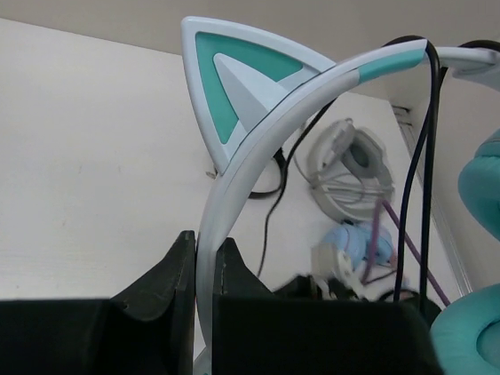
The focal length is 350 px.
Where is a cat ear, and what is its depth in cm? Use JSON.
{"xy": [243, 68], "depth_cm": 11.3}
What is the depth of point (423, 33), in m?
0.771
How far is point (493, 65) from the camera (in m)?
0.117
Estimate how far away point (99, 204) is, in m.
0.574
